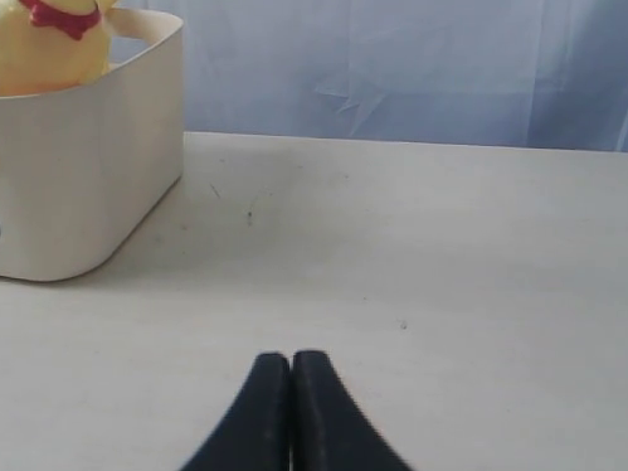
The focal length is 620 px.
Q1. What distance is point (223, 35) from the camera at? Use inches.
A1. ~30.1in.

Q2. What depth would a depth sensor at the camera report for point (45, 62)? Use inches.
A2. ~14.0in.

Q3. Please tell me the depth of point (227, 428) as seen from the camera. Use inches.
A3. ~3.4in.

